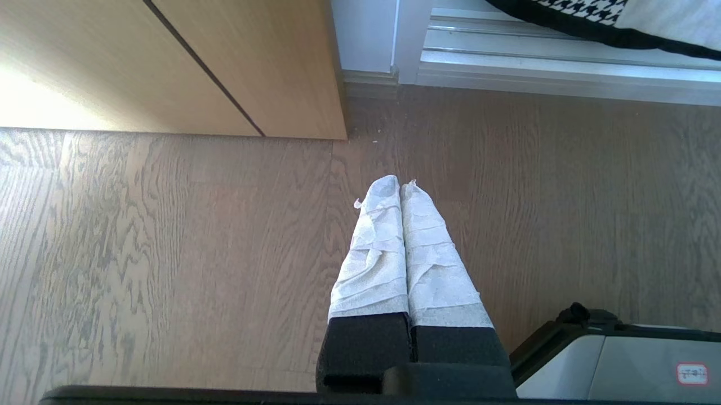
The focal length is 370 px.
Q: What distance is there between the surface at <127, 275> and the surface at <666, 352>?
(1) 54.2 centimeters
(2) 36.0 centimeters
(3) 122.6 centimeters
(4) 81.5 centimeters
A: 4
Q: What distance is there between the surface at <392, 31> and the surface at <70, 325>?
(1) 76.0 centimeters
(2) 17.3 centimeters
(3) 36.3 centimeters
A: 1
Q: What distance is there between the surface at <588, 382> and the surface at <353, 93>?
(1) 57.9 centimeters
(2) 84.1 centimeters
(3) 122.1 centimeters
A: 1
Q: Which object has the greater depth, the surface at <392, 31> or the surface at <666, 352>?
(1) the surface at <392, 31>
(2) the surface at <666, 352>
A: 1
